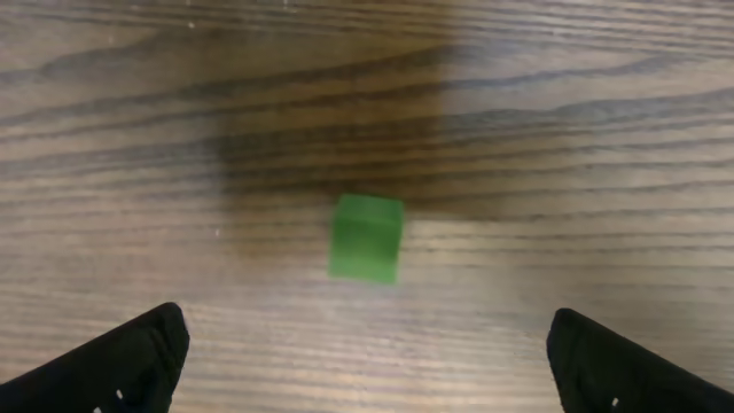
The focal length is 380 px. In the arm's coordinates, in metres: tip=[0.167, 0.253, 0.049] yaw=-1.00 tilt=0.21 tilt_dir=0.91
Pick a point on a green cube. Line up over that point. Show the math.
Green cube: at (367, 239)
Where the gripper would land: (375, 256)
Offset right in the image ≈ -0.004 m
Offset up in the image ≈ 0.007 m
Image right, in the arm's axes = (cos(yaw), sin(yaw)) = (cos(-1.00), sin(-1.00)) = (0.540, -0.841)
Image up, in the arm's axes = (-sin(yaw), cos(yaw)) = (0.841, 0.540)
Move = offset right * image right + offset up * image up = -0.004 * (0.540, -0.841) + 0.007 * (0.841, 0.540) = (0.004, 0.007) m
Target = tip + move = (0.167, 0.253) + (0.004, 0.007) = (0.171, 0.260) m
Length of the move = sqrt(0.004^2 + 0.007^2) = 0.008 m
Lined up before the move (within 0.02 m)? 0.008 < 0.02, so yes
